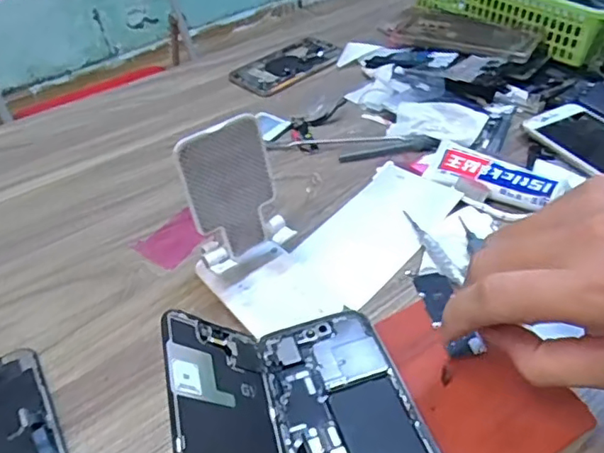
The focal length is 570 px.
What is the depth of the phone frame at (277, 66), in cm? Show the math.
Edge pixels: (241, 87), (335, 45)
Physical size ≈ 12.5 cm
Size in pixels = √((335 - 241)² + (87 - 45)²) = 103 px
Distance from the camera = focal length × physical size / size in pixels = 570 × 12.5 / 103 = 69.2 cm
